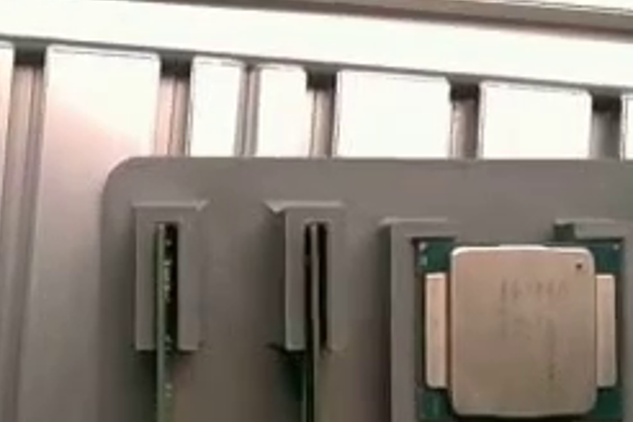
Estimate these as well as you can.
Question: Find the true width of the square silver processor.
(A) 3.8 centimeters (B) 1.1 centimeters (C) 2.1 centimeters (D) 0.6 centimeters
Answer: A

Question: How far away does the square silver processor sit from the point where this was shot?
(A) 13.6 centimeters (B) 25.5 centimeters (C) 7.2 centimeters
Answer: B

